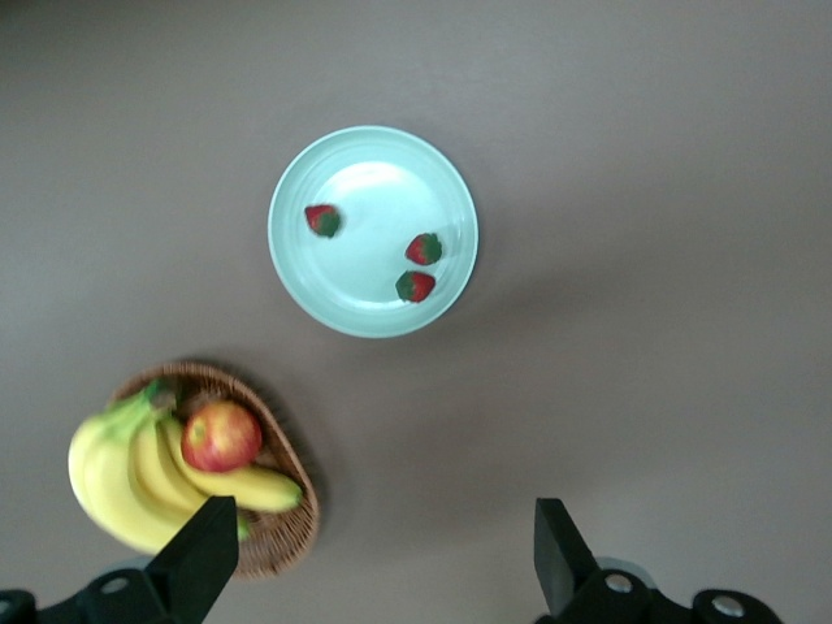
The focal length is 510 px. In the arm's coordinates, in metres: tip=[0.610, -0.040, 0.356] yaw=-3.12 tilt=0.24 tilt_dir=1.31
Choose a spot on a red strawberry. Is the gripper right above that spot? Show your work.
Red strawberry: at (414, 285)
Going straight down, the gripper lands at: (433, 268)
Gap right in the image ~ -0.018 m
Gap up in the image ~ -0.012 m
Image right, in the arm's axes = (cos(yaw), sin(yaw)) = (cos(-3.12), sin(-3.12)) = (-1.000, -0.022)
Image up, in the arm's axes = (-sin(yaw), cos(yaw)) = (0.022, -1.000)
Move = gap right * image right + gap up * image up = -0.018 * (-1.000, -0.022) + (-0.012) * (0.022, -1.000) = (0.018, 0.012) m
New position = tip + move = (0.610, -0.040) + (0.018, 0.012) = (0.628, -0.028) m
Length of the move = sqrt(0.018**2 + 0.012**2) = 0.022 m
Lined up (within 0.02 m)? 0.022 >= 0.02, so no
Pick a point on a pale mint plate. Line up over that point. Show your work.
Pale mint plate: at (394, 189)
Going straight down, the gripper lands at: (433, 268)
Gap right in the image ~ -0.037 m
Gap up in the image ~ 0.077 m
Image right, in the arm's axes = (cos(yaw), sin(yaw)) = (cos(-3.12), sin(-3.12)) = (-1.000, -0.022)
Image up, in the arm's axes = (-sin(yaw), cos(yaw)) = (0.022, -1.000)
Move = gap right * image right + gap up * image up = -0.037 * (-1.000, -0.022) + 0.077 * (0.022, -1.000) = (0.039, -0.076) m
New position = tip + move = (0.610, -0.040) + (0.039, -0.076) = (0.649, -0.116) m
Length of the move = sqrt(0.039**2 + (-0.076)**2) = 0.085 m
Lined up already (within 0.02 m)? 0.085 >= 0.02, so no
